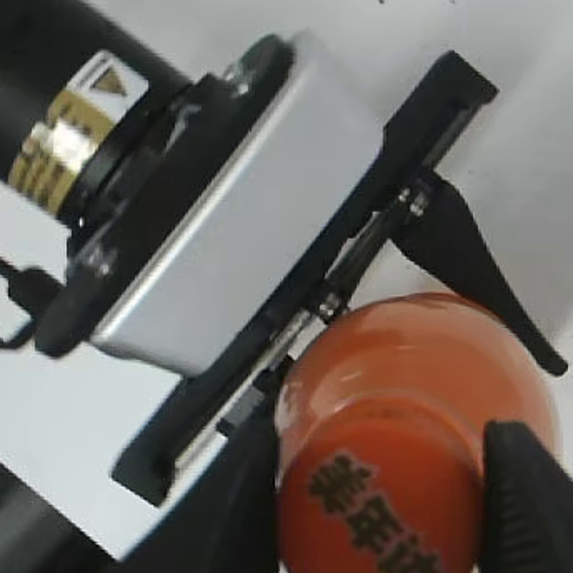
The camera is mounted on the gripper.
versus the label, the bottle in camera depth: closer
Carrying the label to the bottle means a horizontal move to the right in the frame.
